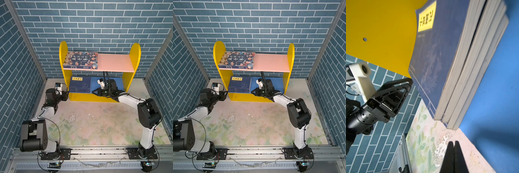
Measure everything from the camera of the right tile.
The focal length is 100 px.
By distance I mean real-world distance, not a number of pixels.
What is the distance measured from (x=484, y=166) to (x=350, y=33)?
36.3 centimetres

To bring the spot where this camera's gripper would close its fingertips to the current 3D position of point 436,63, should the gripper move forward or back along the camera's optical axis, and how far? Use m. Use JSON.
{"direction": "forward", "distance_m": 0.024}

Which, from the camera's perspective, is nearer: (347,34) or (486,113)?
(486,113)

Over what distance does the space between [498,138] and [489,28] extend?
0.09m

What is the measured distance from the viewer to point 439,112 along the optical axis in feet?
0.32

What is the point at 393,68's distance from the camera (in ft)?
0.81

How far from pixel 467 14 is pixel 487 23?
0.02 m

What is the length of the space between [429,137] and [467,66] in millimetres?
404

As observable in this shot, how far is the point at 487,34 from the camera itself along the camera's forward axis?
0.08 m

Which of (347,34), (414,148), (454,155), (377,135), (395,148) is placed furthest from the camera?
(395,148)

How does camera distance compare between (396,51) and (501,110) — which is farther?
(396,51)

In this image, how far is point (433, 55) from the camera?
0.422ft

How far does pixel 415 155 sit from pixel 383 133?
275 millimetres

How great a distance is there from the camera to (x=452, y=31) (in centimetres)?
9.3

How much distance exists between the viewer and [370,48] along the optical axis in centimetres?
22.4

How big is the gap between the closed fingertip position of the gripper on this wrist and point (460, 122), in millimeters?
29

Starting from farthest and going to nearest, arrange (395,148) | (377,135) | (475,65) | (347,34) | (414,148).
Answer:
(395,148) > (377,135) > (414,148) > (347,34) > (475,65)

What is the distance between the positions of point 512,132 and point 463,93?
5.2 cm

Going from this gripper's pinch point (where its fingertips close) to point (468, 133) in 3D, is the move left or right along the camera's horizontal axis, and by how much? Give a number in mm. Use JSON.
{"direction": "right", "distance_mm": 21}

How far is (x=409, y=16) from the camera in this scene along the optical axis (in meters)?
0.23

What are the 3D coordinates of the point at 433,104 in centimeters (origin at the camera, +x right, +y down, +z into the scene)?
(0.2, 1.8, 10.1)

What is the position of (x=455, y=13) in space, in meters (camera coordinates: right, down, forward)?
(0.022, -0.065, 0.092)

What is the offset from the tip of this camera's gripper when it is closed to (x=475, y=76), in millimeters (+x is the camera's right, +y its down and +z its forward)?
(27, -64, 6)

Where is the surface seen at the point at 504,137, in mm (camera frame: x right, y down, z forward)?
(59, 39, 68)

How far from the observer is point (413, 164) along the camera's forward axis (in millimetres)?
470

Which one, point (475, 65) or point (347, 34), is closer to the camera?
point (475, 65)

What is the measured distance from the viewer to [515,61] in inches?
3.01
